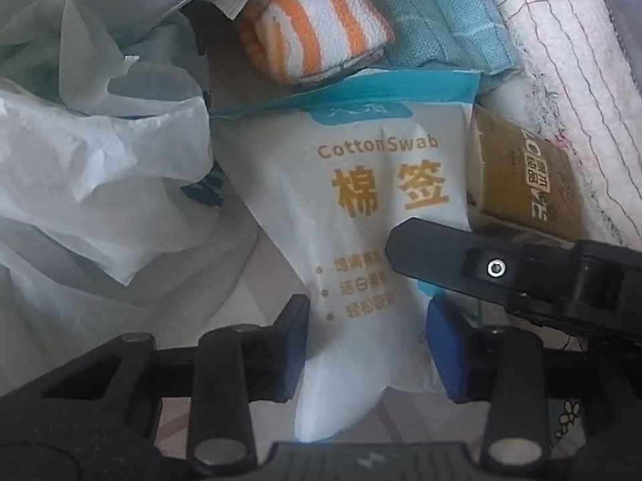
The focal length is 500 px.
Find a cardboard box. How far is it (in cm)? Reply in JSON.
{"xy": [522, 184], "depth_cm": 21.7}
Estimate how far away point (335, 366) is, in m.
0.144
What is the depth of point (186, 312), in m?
0.154
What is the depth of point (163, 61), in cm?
13.3
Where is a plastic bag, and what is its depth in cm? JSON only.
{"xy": [332, 166], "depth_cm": 15.5}
